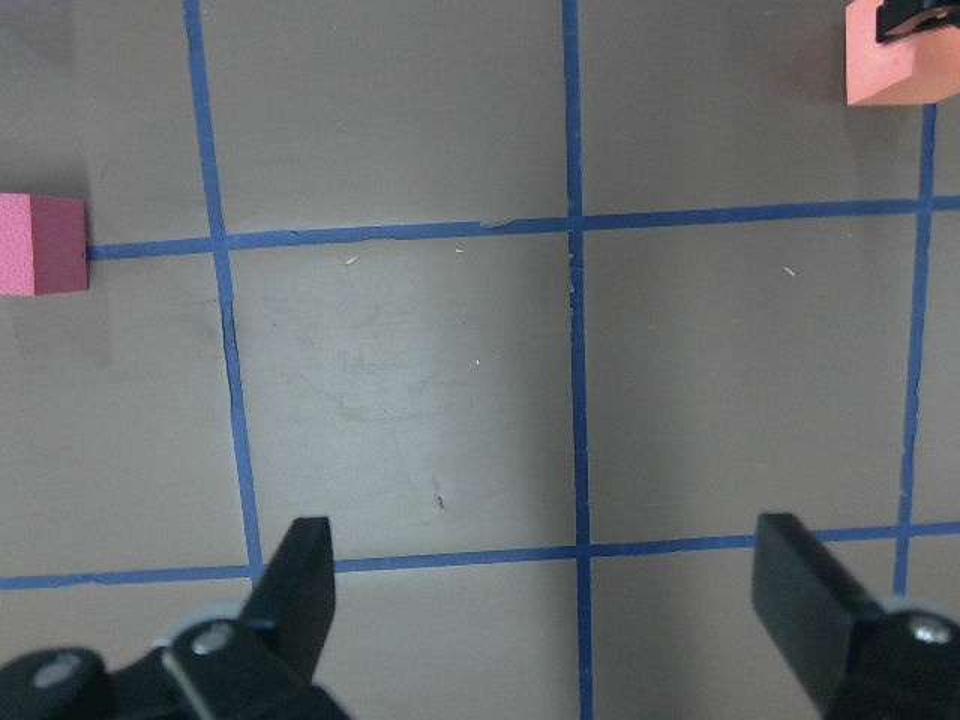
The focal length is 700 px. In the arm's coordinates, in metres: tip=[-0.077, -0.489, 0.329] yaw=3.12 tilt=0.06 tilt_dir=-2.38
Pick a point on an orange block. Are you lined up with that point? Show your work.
Orange block: at (911, 71)
Spot straight below the gripper: (498, 336)
Error right in the image ≈ 0.235 m
Error up in the image ≈ 0.157 m
Image right, in the arm's axes = (cos(yaw), sin(yaw)) = (cos(3.12), sin(3.12)) = (-1.000, 0.022)
Image up, in the arm's axes = (-sin(yaw), cos(yaw)) = (-0.022, -1.000)
Move = error right × image right + error up × image up = 0.235 × (-1.000, 0.022) + 0.157 × (-0.022, -1.000) = (-0.238, -0.152) m
Target = tip + move = (-0.077, -0.489) + (-0.238, -0.152) = (-0.315, -0.641) m
Distance to move = √((-0.238)² + (-0.152)²) = 0.282 m
Lined up (within 0.02 m)? 0.282 ≥ 0.02, so no
